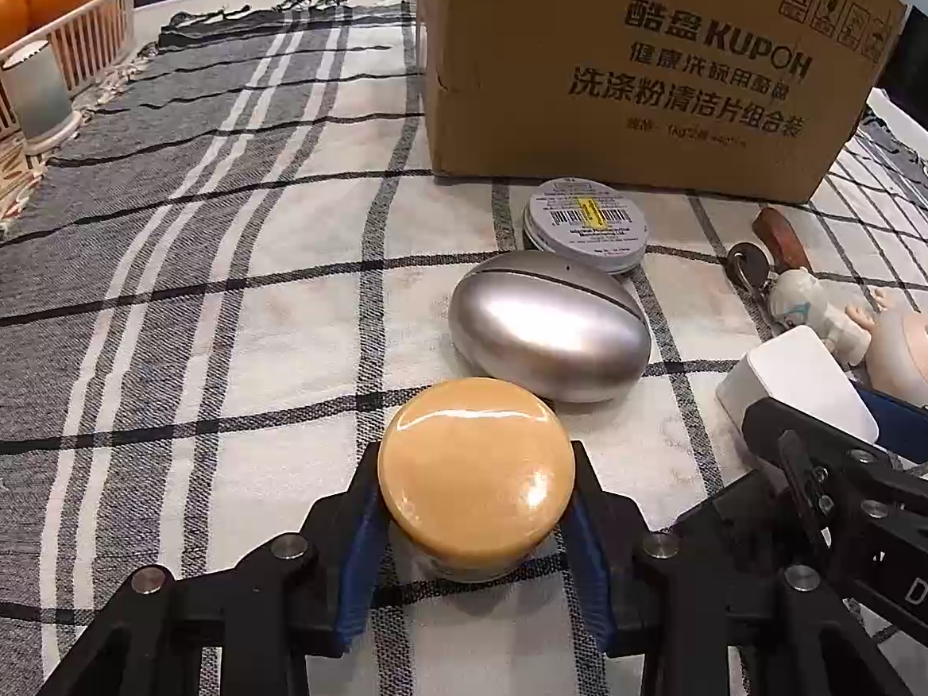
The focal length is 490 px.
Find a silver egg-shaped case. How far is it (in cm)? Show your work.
Location: (551, 337)
Edge pixels: (456, 287), (646, 365)
Apparent span = sqrt((646 - 456)^2 + (365 - 287)^2) = 205 px
True span ≈ 6.1 cm
Depth = focal length * true span / apparent span = 490 * 6.1 / 205 = 14.6 cm
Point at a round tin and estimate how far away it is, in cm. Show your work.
Location: (586, 226)
Edge pixels: (529, 201), (646, 244)
Apparent span = sqrt((646 - 529)^2 + (244 - 201)^2) = 125 px
True span ≈ 4.8 cm
Depth = focal length * true span / apparent span = 490 * 4.8 / 125 = 18.8 cm
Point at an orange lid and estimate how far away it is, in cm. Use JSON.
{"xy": [477, 485], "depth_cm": 9.1}
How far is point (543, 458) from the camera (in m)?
0.10
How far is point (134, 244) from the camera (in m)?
0.17
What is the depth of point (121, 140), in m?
0.22
